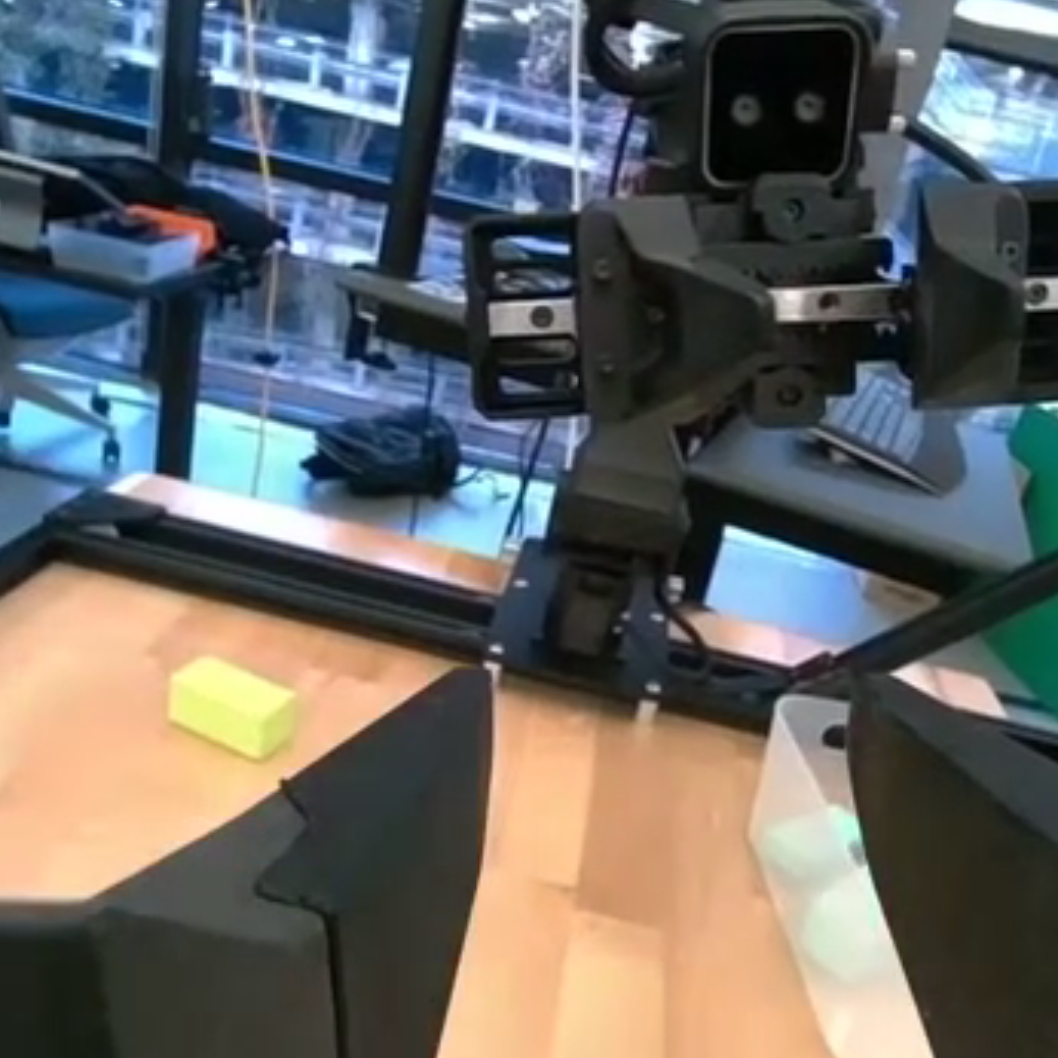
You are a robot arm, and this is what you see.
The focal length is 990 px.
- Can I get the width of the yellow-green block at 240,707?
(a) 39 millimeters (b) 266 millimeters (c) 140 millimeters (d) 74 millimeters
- a
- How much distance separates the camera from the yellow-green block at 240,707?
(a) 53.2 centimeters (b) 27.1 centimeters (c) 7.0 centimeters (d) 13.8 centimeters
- a
